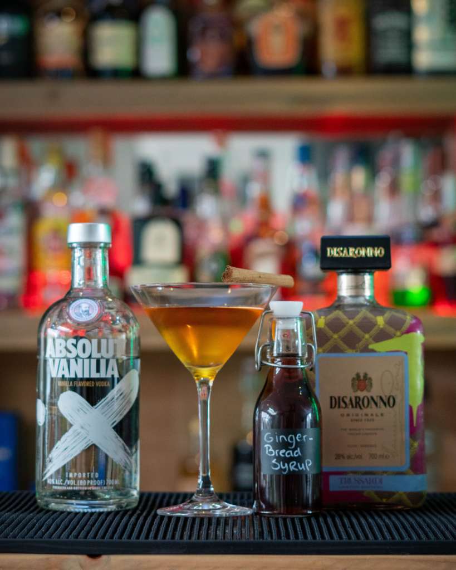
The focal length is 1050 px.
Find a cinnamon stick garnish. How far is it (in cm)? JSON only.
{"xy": [255, 278], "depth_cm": 91.1}
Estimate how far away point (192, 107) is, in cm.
161.3
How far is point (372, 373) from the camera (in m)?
0.926
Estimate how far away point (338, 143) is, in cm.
192.6
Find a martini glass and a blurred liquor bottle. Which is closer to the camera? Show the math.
Martini glass: pixel (204, 355), depth ≈ 92.4 cm
Blurred liquor bottle: pixel (413, 226), depth ≈ 180.2 cm
Compare the depths: 92.4 < 180.2
Closer to the camera: martini glass
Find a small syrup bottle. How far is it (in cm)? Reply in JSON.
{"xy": [287, 421], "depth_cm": 87.4}
